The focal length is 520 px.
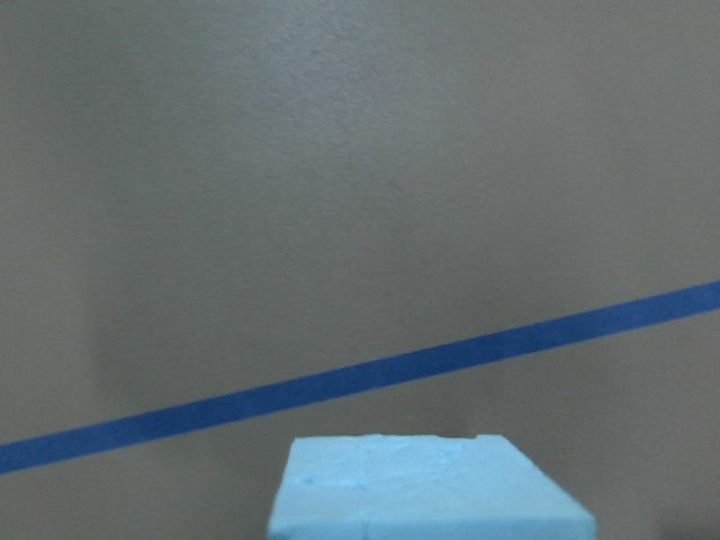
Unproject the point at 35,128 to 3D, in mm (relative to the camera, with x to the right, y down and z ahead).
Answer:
(-127, -54, 202)

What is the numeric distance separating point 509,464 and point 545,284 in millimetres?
85

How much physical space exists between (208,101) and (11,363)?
126 millimetres

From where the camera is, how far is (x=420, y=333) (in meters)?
0.20

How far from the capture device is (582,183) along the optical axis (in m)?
0.20

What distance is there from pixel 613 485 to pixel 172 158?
21.0 centimetres

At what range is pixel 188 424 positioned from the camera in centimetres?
19.6

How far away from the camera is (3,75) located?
0.20 meters

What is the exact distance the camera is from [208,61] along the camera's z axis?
0.20m

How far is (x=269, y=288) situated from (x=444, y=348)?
0.07 metres

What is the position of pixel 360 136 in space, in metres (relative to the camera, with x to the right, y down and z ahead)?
(0.000, -0.052, 0.204)

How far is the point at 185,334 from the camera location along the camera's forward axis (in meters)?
0.20

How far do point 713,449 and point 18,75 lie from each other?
30.5 centimetres

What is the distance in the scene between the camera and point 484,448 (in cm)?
14.7

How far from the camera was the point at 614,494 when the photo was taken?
0.20 metres

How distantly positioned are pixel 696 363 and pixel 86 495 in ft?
0.78

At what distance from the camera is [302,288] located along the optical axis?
200mm

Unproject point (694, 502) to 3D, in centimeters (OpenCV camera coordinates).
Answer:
(12.6, 8.8, 19.5)
